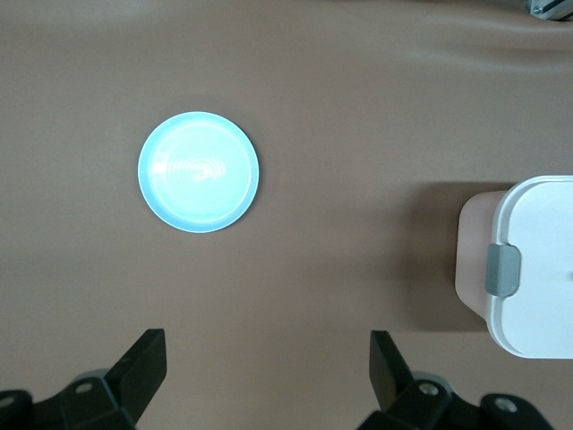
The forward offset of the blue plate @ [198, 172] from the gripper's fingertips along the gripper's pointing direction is 0.39 m.
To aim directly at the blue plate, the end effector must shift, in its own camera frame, up.
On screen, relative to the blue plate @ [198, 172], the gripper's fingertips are lower.
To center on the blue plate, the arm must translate left.
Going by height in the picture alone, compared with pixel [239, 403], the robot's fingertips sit higher.
